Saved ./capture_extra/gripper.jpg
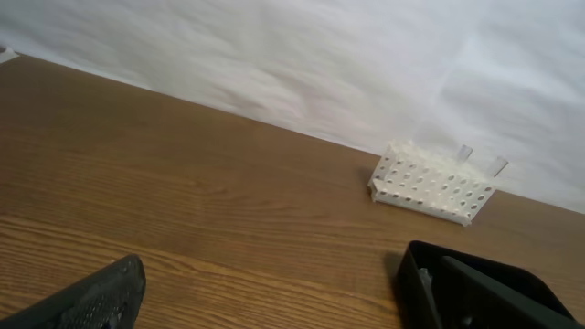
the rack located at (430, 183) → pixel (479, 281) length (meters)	0.438
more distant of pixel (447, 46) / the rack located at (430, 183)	pixel (447, 46)
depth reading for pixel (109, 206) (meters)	0.326
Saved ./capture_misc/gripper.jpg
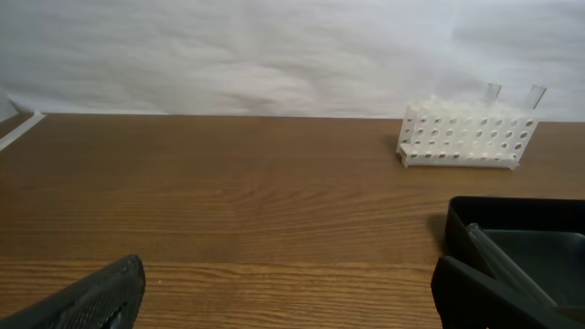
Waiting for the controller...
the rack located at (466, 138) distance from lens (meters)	0.444
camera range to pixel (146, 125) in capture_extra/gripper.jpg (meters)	0.495
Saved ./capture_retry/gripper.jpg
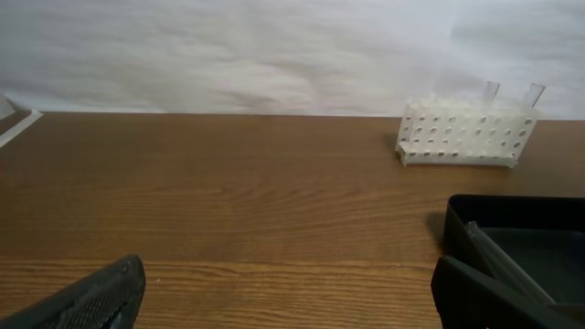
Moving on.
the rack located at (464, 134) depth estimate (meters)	0.443
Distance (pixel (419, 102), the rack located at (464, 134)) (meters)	0.084
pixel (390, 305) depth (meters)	0.265
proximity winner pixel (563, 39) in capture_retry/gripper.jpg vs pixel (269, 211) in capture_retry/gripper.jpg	pixel (269, 211) in capture_retry/gripper.jpg
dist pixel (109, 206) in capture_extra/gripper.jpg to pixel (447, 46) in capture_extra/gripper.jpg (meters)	0.606
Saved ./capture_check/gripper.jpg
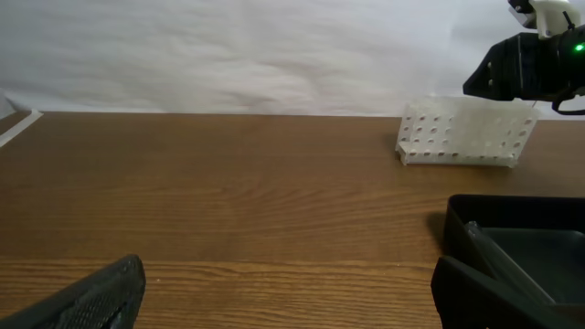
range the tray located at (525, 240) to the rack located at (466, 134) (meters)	0.174
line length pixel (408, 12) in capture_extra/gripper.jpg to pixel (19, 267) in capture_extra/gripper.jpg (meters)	0.630
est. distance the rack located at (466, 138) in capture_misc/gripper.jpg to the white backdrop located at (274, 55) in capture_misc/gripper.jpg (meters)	0.361
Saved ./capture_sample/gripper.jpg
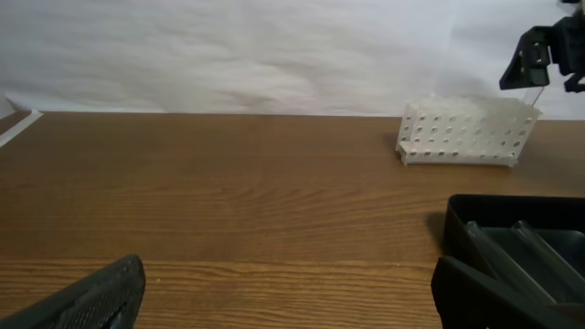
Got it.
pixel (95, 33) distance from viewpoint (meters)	0.552
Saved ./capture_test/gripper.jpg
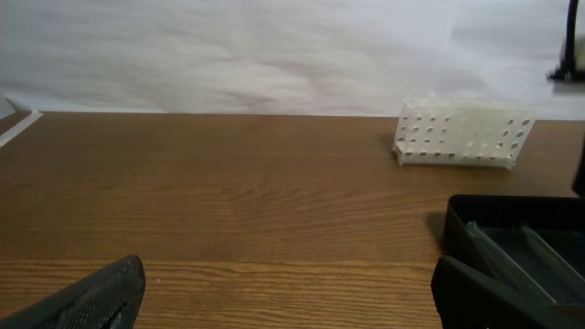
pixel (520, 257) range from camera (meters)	0.309
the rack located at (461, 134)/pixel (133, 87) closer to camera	rack located at (461, 134)
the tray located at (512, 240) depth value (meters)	0.328
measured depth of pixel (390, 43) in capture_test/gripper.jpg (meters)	0.553
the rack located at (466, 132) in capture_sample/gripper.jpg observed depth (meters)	0.442
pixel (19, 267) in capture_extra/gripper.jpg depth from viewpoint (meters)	0.245
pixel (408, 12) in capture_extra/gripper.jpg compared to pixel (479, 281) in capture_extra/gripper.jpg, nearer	pixel (479, 281) in capture_extra/gripper.jpg
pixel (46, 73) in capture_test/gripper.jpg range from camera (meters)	0.597
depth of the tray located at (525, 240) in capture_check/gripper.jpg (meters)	0.327
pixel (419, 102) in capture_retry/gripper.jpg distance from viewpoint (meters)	0.443
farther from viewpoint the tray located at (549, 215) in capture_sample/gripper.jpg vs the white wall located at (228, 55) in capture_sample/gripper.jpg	white wall
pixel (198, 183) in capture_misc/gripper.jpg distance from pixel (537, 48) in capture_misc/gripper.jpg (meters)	0.660
